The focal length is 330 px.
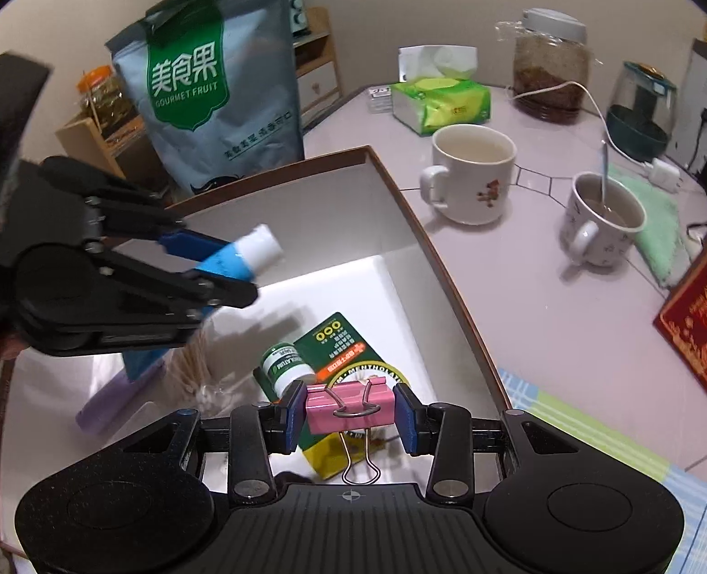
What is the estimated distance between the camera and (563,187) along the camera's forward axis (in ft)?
1.196

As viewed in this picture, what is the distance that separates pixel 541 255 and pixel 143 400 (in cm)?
40.5

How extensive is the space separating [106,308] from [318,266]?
220mm

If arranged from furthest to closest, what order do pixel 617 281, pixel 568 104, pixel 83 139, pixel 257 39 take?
pixel 83 139
pixel 568 104
pixel 617 281
pixel 257 39

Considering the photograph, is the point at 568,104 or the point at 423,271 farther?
the point at 568,104

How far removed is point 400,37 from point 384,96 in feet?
2.142

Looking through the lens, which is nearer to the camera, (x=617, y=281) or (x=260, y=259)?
(x=260, y=259)

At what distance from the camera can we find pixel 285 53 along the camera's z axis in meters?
0.189

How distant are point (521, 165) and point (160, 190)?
37.91 inches

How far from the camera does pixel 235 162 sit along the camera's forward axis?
24.7 centimetres

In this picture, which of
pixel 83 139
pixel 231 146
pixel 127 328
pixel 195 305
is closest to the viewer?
pixel 127 328

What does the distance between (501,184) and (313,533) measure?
1.023 feet

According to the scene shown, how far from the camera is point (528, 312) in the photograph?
267 millimetres

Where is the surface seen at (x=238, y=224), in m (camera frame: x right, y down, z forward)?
(-0.090, -0.050, 0.253)

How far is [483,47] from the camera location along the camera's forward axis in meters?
0.801

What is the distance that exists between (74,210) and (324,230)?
0.194 metres

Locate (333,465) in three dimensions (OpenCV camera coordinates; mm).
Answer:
(-14, 119, 204)

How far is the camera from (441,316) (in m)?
0.172

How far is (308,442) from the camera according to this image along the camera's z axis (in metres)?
0.217

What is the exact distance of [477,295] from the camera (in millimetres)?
284

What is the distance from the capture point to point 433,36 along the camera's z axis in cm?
85.6

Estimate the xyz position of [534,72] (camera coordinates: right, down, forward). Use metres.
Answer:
(0.309, -0.374, 0.437)

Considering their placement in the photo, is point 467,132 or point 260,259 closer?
point 260,259
